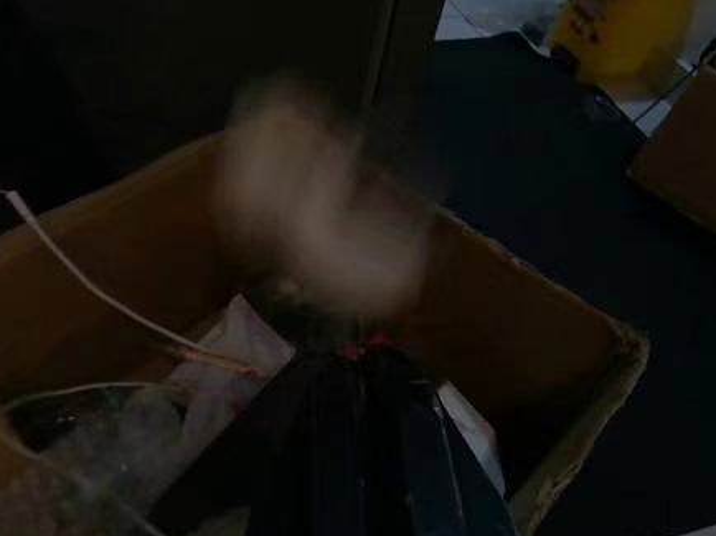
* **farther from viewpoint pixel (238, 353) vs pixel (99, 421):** pixel (238, 353)
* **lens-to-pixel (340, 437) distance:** 0.080 m
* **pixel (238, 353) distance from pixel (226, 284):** 0.120 m
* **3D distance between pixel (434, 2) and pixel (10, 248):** 0.398 m
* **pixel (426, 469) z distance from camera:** 0.074 m
